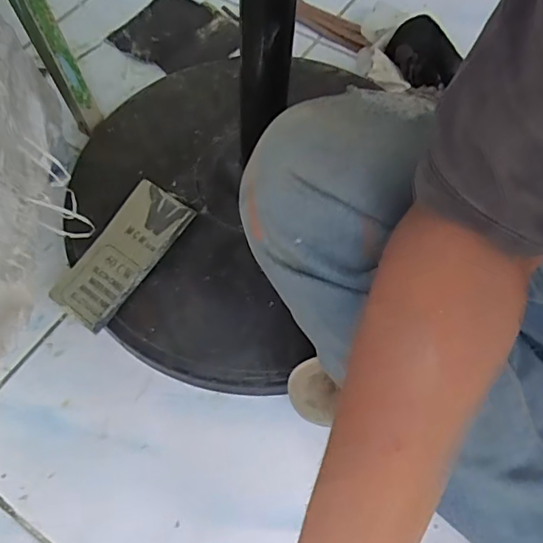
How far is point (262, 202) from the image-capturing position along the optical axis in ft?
1.02

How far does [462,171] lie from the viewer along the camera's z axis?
0.796ft

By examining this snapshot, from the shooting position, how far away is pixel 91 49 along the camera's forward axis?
0.65 meters

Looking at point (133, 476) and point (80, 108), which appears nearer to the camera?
point (133, 476)

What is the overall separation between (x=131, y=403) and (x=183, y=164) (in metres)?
0.23

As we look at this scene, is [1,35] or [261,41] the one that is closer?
[261,41]

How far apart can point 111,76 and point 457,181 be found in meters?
0.51

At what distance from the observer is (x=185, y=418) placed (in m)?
0.44

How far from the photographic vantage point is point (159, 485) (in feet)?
1.37

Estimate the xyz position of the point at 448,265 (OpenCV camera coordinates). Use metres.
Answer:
(0.081, -0.003, 0.237)

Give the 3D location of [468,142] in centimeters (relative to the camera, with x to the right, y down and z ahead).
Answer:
(9.1, -6.0, 23.8)

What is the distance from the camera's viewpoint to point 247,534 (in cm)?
39.8

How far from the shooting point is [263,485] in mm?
413

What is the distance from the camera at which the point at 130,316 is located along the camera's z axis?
0.45m

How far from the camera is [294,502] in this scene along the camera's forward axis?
40.5 cm

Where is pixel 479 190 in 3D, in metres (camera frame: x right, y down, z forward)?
(0.095, -0.037, 0.237)

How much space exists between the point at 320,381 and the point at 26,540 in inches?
10.21

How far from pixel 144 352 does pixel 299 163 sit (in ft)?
0.77

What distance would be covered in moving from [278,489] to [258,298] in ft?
0.51

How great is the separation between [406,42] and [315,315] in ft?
1.39

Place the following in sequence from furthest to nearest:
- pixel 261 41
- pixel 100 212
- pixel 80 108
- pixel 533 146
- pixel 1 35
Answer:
pixel 80 108, pixel 100 212, pixel 1 35, pixel 261 41, pixel 533 146

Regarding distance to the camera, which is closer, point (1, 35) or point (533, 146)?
point (533, 146)

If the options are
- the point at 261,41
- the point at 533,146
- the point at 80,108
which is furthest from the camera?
the point at 80,108
